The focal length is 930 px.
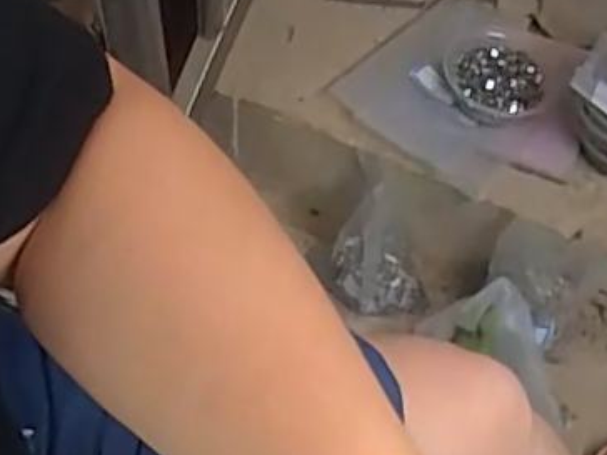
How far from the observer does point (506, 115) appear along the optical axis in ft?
3.345

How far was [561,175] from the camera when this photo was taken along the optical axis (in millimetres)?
1034

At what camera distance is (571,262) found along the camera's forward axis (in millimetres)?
989

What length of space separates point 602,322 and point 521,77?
0.981 ft

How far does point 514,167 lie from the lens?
1041 millimetres

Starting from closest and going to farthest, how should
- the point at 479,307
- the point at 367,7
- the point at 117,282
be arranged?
1. the point at 117,282
2. the point at 479,307
3. the point at 367,7

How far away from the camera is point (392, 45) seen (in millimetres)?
1102

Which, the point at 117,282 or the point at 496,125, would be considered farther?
the point at 496,125

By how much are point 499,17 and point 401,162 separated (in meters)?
0.257

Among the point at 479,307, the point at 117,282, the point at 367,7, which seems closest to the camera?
the point at 117,282

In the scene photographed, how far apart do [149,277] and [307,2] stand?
3.155 ft

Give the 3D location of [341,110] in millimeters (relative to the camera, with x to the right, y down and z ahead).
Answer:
(43, -134, 1071)

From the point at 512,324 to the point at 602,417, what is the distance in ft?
0.528

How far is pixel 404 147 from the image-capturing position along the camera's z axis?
104.3cm

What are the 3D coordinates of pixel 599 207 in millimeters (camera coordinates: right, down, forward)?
(324, -22, 1026)

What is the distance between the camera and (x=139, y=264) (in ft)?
0.939

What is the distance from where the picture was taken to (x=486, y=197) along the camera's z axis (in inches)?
40.49

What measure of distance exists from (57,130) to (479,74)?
80.0 cm

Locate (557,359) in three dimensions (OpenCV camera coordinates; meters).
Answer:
(0.288, 0.150, 1.062)

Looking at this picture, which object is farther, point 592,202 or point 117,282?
point 592,202

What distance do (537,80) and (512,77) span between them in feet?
0.103

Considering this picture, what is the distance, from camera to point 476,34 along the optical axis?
42.88 inches

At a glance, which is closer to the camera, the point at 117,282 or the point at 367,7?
the point at 117,282
